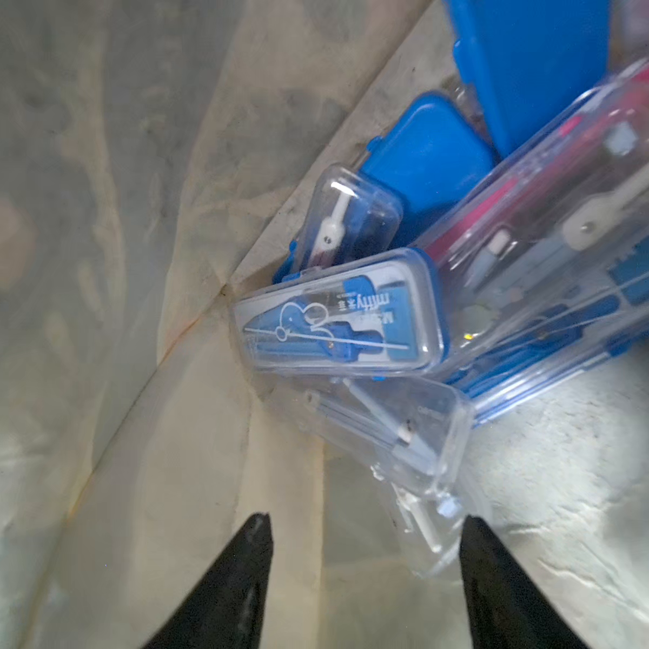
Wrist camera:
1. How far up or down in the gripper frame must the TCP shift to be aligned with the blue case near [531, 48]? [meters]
up by 0.112 meters
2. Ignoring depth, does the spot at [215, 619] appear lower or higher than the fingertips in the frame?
lower
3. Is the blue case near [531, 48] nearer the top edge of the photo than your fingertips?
yes
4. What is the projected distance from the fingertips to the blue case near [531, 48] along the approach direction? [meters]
0.092 meters
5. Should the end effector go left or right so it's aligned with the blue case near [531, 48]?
right
